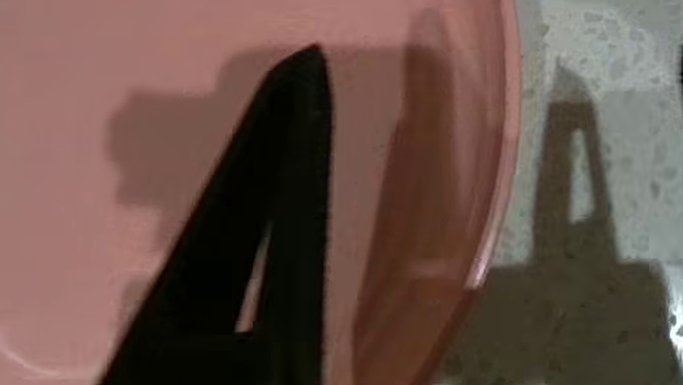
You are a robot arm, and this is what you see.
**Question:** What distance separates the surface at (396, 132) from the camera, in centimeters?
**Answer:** Somewhere near 19 cm.

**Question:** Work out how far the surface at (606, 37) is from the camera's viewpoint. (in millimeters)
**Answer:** Its depth is about 187 mm.

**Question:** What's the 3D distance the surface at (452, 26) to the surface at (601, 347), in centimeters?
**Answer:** Straight line: 8 cm.

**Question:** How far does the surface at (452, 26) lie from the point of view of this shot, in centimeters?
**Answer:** 18 cm or so.

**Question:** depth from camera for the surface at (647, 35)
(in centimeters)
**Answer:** The surface at (647, 35) sits about 18 cm away.

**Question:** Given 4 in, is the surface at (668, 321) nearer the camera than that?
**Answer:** No.

